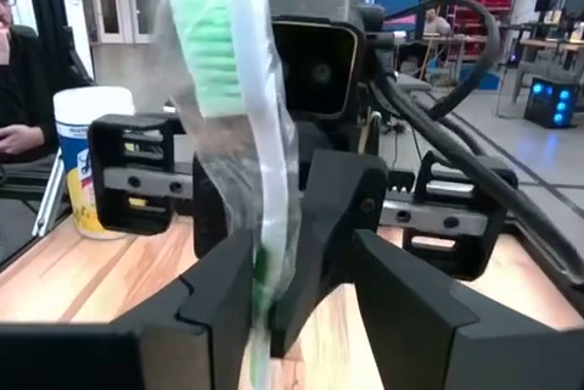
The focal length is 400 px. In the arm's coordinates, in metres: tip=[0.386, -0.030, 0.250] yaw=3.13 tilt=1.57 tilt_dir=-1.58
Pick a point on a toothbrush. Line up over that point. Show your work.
Toothbrush: pixel (218, 0)
Where the gripper would land: (302, 277)
Gap right in the picture ~ -0.022 m
Gap up in the picture ~ -0.003 m
Picture right, in the arm's axes = (cos(yaw), sin(yaw)) = (cos(3.13), sin(3.13)) = (-1.000, 0.012)
Picture up, in the arm's axes = (-sin(yaw), cos(yaw)) = (-0.012, -1.000)
Move = gap right * picture right + gap up * picture up = -0.022 * (-1.000, 0.012) + (-0.003) * (-0.012, -1.000) = (0.022, 0.003) m
Goal = tip + move = (0.386, -0.030) + (0.022, 0.003) = (0.408, -0.027) m
Length of the move = sqrt(0.022**2 + 0.003**2) = 0.022 m
Lined up before the move (within 0.02 m)? 0.022 >= 0.02, so no
